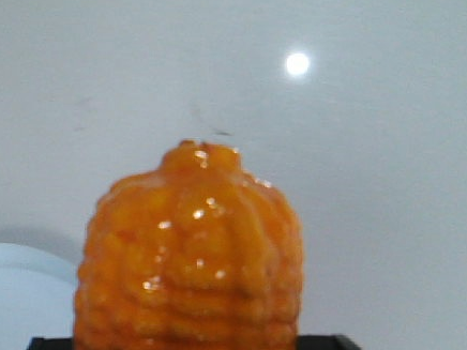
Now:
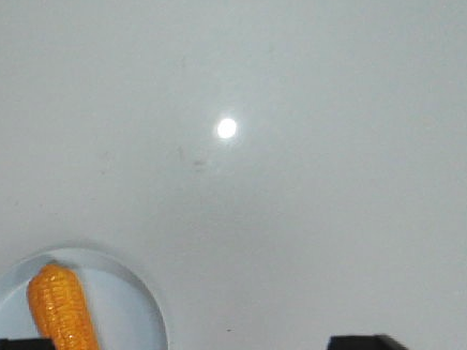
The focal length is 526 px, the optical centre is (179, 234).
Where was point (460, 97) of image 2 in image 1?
out of view
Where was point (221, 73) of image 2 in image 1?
out of view
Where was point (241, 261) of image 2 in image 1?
hidden
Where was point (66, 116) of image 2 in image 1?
[43, 33]
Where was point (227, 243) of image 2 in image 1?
hidden
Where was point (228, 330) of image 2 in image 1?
out of view
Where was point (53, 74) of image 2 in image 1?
out of view
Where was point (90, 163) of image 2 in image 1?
[67, 110]
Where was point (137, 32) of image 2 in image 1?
out of view
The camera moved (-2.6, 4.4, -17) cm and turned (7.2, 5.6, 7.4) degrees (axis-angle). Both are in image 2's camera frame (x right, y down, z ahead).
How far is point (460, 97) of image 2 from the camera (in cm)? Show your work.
Same point in image 1: out of view, so can't triangulate
Depth ≈ 48.0 cm
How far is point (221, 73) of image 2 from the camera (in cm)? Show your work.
Same point in image 1: out of view, so can't triangulate
Depth ≈ 51.4 cm
